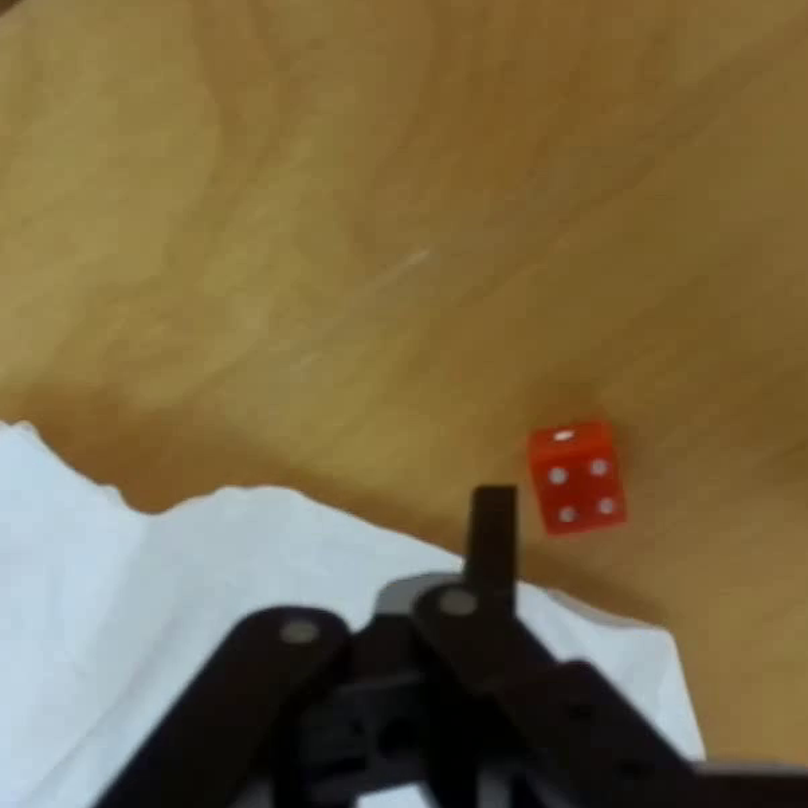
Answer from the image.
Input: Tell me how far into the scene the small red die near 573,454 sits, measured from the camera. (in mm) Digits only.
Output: 168
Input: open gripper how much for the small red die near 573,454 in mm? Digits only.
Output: 14
